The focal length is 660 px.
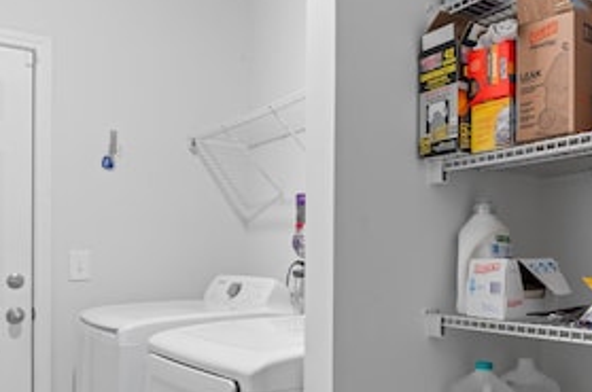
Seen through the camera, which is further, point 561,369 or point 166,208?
point 166,208

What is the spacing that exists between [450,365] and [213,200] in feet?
6.79

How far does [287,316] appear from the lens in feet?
7.61

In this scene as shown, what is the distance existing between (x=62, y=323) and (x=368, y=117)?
2082mm

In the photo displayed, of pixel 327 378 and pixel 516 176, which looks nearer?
pixel 327 378

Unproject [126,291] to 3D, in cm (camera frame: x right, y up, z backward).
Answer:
(-77, -45, -312)

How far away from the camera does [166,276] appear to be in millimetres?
3213

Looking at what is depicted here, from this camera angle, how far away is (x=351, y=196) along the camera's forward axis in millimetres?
1369

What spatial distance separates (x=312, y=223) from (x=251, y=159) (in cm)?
198

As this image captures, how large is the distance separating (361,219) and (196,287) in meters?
2.04

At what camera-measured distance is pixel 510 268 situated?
1.29m

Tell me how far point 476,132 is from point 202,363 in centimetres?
82

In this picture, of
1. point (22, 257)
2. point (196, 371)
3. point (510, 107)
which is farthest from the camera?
point (22, 257)

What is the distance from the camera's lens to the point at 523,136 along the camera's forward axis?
4.14ft

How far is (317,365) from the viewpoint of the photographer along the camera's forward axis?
4.50ft

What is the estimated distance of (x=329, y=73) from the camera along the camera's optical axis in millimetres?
1384

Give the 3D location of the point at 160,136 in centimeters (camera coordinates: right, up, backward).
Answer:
(-63, 27, -326)

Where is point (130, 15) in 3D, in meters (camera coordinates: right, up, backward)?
(-0.75, 0.82, -3.25)

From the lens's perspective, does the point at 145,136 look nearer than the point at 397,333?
No

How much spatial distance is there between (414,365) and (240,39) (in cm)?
246

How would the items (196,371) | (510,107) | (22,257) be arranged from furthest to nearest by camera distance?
(22,257)
(196,371)
(510,107)

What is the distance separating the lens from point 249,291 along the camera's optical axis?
8.99ft

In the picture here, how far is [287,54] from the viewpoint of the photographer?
3.13 meters
